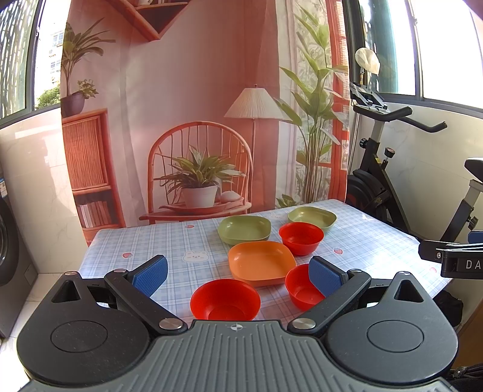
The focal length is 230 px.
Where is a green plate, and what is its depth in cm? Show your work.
Location: (322, 218)
Edges: (291, 211), (334, 223)
Span in the image = √((334 - 291)² + (223 - 211)²) = 45 px
True span ≈ 14.6 cm
Depth = focal length · true span / span in the image = 230 · 14.6 / 45 = 74.6 cm
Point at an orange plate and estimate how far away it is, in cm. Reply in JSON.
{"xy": [260, 263], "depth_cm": 51.9}
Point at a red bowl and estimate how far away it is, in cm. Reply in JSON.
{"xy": [227, 300], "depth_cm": 38.9}
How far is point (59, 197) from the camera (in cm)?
98.7
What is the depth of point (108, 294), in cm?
8.5
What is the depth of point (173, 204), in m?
0.868
